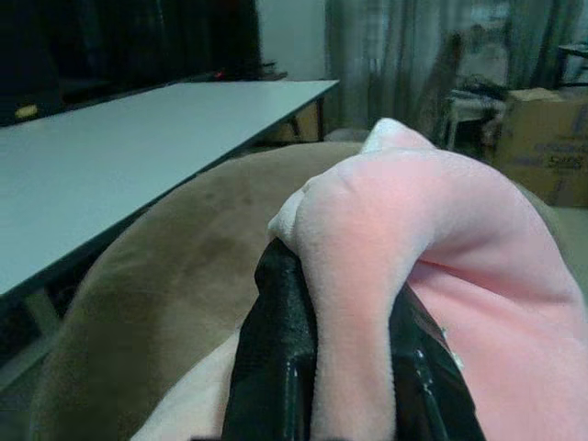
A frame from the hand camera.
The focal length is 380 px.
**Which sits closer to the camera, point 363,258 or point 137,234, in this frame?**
point 363,258

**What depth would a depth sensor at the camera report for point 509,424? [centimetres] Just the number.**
9.0

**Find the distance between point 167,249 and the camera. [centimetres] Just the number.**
45.2

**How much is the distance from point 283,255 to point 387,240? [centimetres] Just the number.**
2.0

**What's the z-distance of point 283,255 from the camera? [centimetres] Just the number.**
7.2

